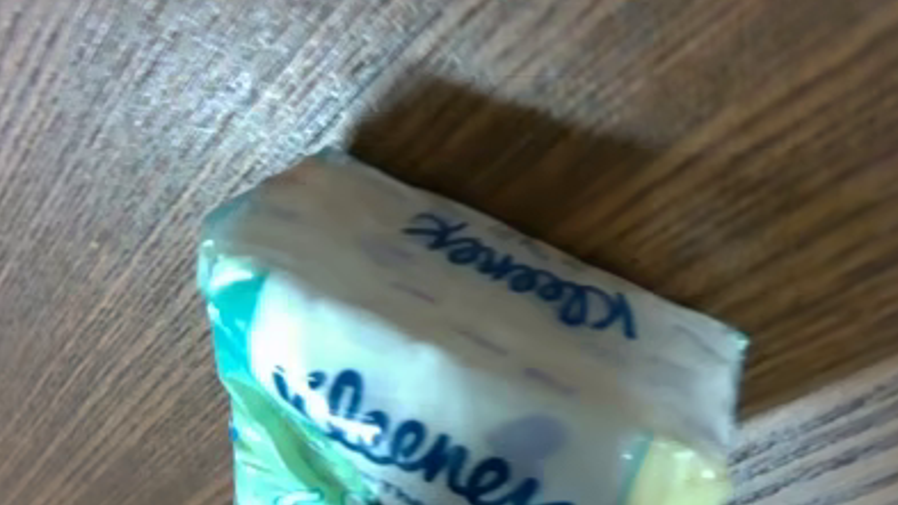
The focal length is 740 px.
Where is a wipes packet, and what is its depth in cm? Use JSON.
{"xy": [478, 389], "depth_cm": 6.5}
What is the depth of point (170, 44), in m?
0.085
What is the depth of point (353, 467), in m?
0.074
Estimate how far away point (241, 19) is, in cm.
8.0
